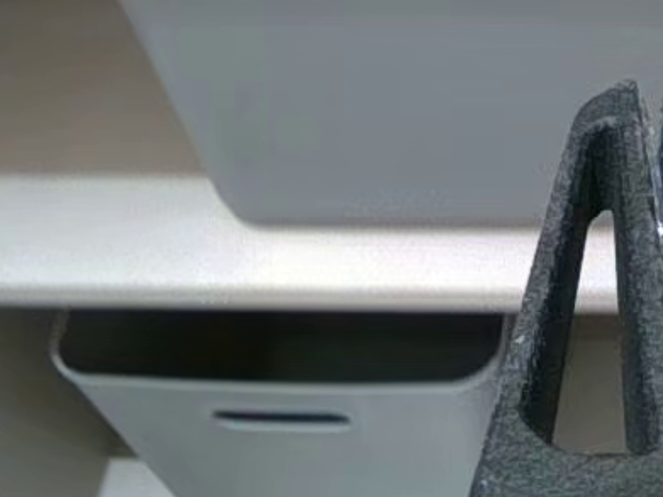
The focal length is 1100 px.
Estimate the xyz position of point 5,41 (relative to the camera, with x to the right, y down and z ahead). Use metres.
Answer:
(-0.181, -0.119, 0.666)

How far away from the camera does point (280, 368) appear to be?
29.17 inches

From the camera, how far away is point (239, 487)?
75.5 cm

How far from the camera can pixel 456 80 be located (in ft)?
1.43

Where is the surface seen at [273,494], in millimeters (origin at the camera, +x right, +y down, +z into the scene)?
(-34, 159, 754)

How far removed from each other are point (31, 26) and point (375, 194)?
0.27 meters

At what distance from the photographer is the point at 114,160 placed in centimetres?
59.6

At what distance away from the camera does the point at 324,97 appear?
45.8 centimetres

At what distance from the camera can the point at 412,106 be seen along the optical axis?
45.3cm

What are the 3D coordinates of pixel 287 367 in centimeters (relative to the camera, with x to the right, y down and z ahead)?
(-2.5, 7.6, 73.9)

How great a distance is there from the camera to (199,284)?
540 millimetres

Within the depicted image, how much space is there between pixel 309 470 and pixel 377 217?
0.796 feet

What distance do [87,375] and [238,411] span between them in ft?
0.28

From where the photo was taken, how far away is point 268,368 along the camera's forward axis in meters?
0.74

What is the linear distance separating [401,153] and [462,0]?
0.335 feet

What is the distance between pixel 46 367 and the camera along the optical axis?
0.84 m
